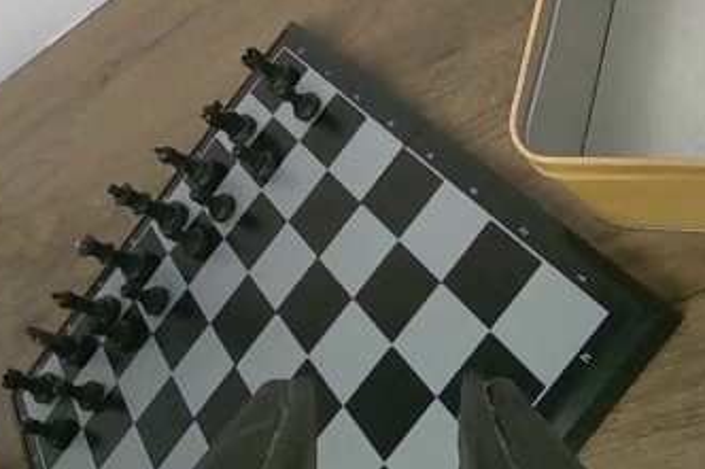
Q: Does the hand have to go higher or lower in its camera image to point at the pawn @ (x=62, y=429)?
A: down
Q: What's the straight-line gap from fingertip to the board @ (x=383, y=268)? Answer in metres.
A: 0.255 m
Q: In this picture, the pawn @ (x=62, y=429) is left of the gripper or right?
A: left
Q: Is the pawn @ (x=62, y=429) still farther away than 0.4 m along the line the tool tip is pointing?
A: nope
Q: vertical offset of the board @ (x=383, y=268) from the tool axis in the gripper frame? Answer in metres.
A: 0.128 m down
